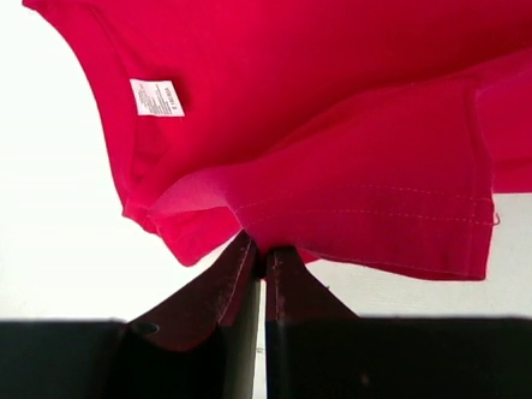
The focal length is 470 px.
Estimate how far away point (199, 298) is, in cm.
8.9
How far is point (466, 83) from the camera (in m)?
0.228
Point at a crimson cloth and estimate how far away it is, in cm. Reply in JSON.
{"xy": [388, 57], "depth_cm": 25.6}
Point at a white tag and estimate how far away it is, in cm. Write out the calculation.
Pixel: (156, 95)
Opposite edges: (157, 82), (157, 115)
Apparent span = 115 - 82 = 33 px
True span ≈ 2.2 cm
Distance from the camera = focal length * true span / apparent span = 470 * 2.2 / 33 = 31.3 cm
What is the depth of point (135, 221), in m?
0.356
